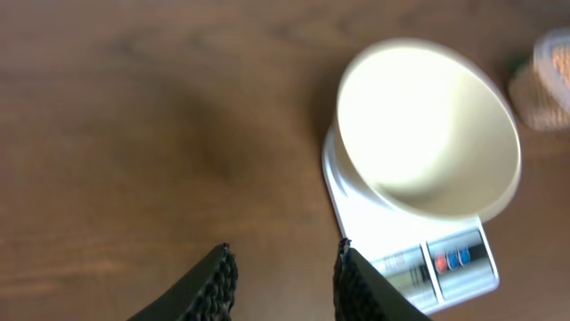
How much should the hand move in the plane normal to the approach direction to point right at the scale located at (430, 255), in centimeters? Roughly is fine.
right: 15, then down: 14
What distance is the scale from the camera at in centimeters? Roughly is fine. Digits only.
29
